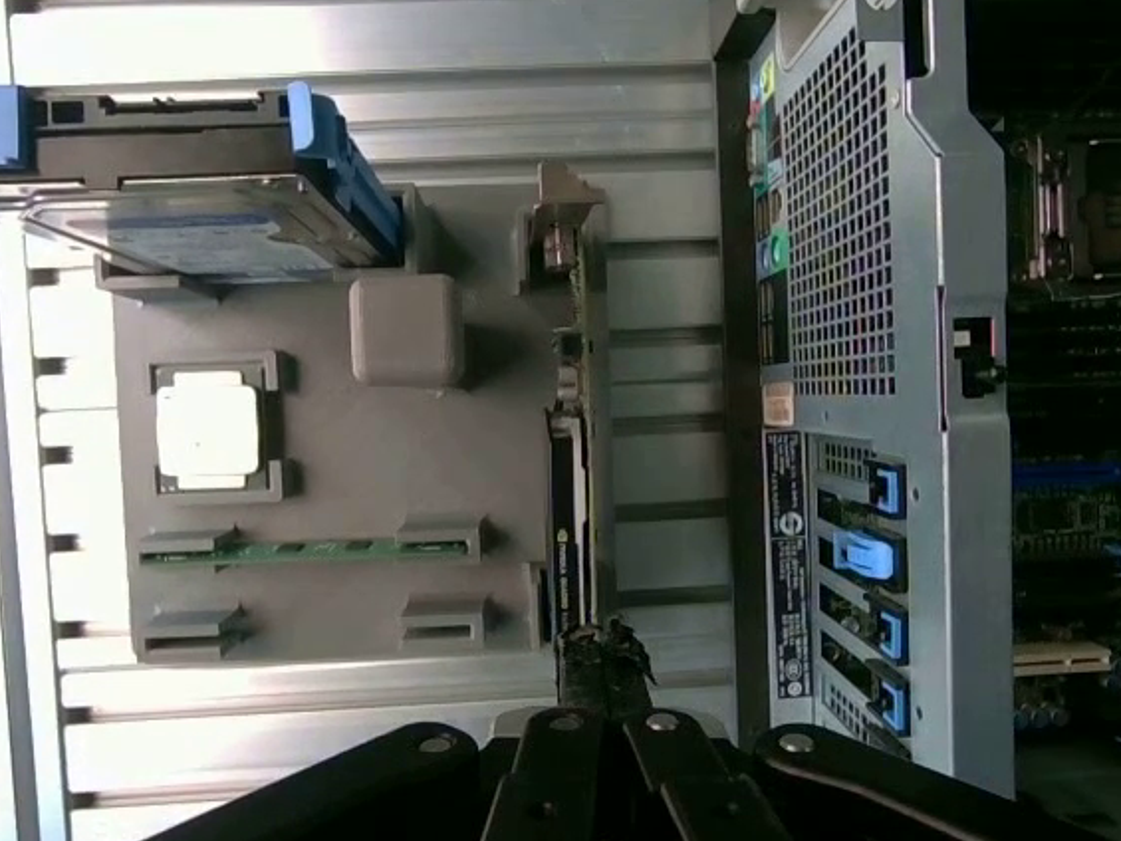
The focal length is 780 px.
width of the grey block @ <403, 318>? 1.2 inches
